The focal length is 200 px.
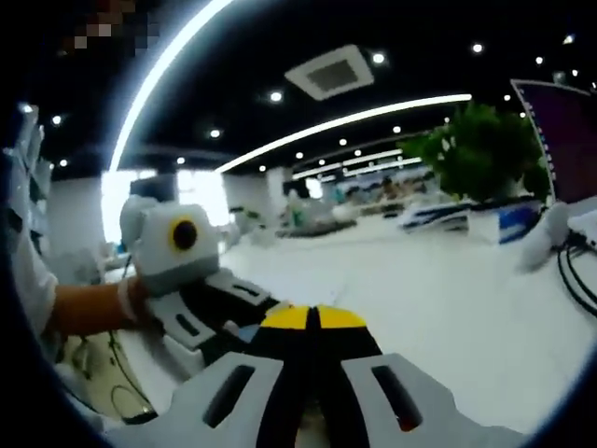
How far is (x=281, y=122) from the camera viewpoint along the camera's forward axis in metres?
3.84

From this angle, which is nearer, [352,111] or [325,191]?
[352,111]

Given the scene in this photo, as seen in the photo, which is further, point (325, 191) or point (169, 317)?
point (325, 191)

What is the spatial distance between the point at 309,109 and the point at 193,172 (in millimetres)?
3247

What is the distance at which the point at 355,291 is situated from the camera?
0.720 ft

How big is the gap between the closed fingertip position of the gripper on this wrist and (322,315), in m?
0.03

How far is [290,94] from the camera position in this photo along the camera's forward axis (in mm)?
2924

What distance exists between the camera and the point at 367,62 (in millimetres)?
2132

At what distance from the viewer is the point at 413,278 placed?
211 mm

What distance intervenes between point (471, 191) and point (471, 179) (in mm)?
26

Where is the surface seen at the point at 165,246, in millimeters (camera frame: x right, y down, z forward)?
(-101, 20, 112)

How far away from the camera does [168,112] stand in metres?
2.36

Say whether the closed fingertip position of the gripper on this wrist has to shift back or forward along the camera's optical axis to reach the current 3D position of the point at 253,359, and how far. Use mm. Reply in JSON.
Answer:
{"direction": "back", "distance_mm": 71}

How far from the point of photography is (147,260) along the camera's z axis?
0.333 ft

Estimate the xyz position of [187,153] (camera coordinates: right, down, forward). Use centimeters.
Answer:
(-273.8, -144.2, 367.8)

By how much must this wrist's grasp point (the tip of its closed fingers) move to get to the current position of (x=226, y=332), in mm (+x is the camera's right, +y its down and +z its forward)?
(-63, 16, -28)

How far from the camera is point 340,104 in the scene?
340.4 cm

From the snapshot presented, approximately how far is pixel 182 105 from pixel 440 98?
4.92 metres

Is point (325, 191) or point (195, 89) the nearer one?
point (195, 89)

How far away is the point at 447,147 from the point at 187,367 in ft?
1.54

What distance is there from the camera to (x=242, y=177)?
5.63 metres

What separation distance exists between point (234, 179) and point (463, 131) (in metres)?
5.78

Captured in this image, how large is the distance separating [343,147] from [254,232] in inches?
200.55

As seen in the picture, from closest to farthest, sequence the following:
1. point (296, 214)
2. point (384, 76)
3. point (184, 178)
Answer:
point (296, 214) < point (384, 76) < point (184, 178)

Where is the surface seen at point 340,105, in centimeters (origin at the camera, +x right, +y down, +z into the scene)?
(60.7, -221.8, 342.5)

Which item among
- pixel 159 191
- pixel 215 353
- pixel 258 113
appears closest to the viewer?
pixel 215 353

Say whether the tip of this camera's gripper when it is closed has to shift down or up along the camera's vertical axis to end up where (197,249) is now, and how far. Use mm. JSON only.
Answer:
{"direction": "up", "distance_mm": 31}
